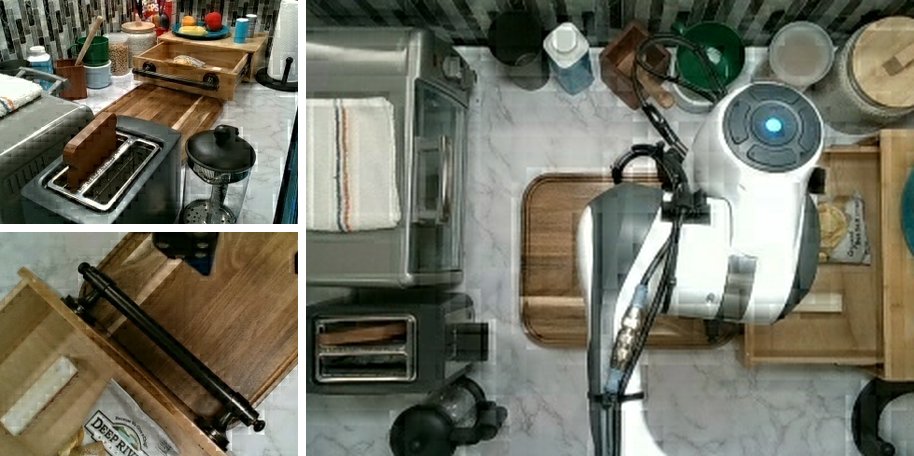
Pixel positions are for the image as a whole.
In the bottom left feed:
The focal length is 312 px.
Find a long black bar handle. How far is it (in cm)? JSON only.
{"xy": [169, 347], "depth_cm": 37.8}
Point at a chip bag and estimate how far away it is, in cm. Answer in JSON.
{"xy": [120, 440], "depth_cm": 39.3}
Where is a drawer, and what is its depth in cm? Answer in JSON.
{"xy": [32, 384], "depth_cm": 44.0}
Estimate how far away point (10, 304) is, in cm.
37.1
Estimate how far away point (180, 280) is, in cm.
46.3
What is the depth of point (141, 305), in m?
0.461
